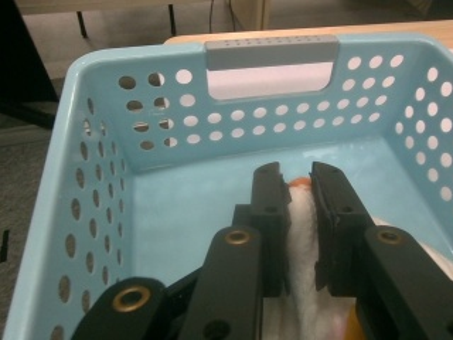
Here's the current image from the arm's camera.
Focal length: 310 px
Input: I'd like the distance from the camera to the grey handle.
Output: Approx. 171 mm.
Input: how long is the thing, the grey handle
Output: Approx. 77 mm.
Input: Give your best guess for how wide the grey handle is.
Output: Approx. 15 mm.
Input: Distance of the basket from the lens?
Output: Approx. 186 mm.
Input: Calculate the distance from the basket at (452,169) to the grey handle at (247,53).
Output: Approx. 141 mm.
